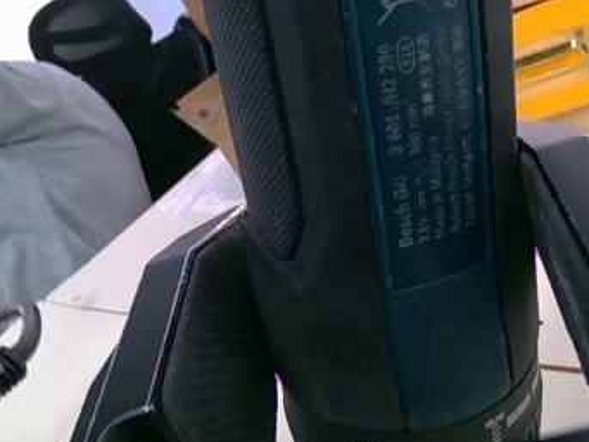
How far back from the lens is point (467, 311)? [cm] 7.7 centimetres
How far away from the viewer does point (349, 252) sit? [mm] 71 millimetres
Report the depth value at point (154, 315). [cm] 7.3 centimetres
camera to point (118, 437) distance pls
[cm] 6.3 centimetres
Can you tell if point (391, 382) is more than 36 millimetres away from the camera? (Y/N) Y
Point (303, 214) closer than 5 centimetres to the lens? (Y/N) N
